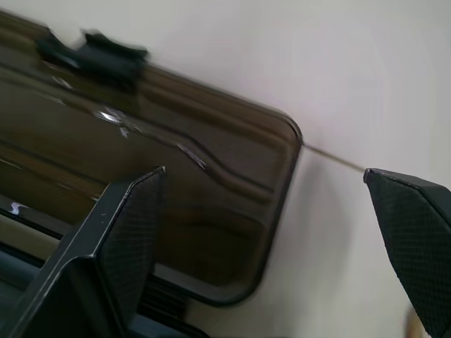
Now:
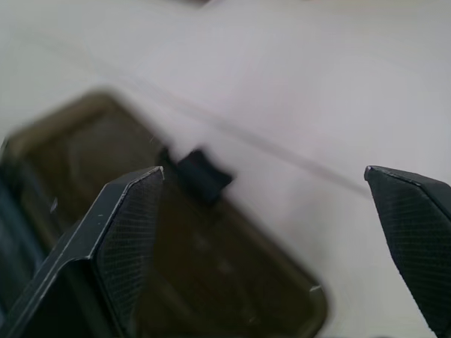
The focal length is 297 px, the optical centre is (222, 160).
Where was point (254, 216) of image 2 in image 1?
hidden
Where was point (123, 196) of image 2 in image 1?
on the gripper
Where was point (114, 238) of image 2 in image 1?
on the gripper
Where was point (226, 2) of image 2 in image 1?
out of view
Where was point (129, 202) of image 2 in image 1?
on the gripper
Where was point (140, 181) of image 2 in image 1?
on the gripper
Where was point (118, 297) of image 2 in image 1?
on the gripper
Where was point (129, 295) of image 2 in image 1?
on the gripper
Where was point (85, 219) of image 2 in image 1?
on the gripper
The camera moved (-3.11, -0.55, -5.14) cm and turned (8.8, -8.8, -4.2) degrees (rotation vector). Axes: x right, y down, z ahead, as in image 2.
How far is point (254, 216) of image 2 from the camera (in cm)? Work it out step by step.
In image 1: hidden, so can't triangulate
Depth by eye ~ 16.6 cm
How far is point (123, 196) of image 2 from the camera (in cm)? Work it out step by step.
In image 1: it moves with the camera, so can't triangulate
Depth by eye ~ 7.1 cm
